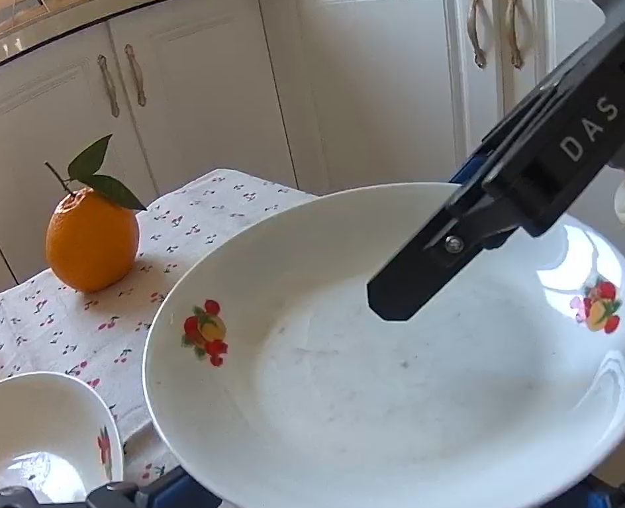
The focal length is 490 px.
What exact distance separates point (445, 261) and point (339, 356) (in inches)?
2.19

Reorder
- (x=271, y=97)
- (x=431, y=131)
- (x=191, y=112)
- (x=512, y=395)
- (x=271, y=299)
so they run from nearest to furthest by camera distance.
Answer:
(x=512, y=395) → (x=271, y=299) → (x=431, y=131) → (x=191, y=112) → (x=271, y=97)

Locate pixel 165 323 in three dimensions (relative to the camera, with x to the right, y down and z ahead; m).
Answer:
(-0.053, 0.023, 0.169)

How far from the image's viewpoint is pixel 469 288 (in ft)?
0.634

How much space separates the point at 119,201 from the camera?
14.67 inches

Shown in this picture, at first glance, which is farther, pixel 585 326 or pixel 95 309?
pixel 95 309

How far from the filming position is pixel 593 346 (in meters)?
0.137

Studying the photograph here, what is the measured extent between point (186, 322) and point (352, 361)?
6.2 cm

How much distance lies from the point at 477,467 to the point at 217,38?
114.5 centimetres

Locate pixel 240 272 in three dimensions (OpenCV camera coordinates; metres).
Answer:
(-0.030, 0.007, 0.203)

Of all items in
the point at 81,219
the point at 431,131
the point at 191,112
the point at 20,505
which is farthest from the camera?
the point at 191,112

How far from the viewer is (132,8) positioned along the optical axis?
921 mm

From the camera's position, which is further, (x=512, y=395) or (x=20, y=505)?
(x=512, y=395)

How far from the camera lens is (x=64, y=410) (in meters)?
0.235

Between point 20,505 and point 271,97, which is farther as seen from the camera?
point 271,97

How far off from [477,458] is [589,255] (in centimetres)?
9.1

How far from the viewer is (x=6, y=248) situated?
2.980 ft

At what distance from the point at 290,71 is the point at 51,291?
2.964 feet

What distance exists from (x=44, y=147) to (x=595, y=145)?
1.040 metres

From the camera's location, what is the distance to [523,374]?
14.9 cm

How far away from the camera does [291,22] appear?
1.056m

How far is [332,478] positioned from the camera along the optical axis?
127 mm

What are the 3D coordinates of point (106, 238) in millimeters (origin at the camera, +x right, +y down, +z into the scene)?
(-163, -17, 367)
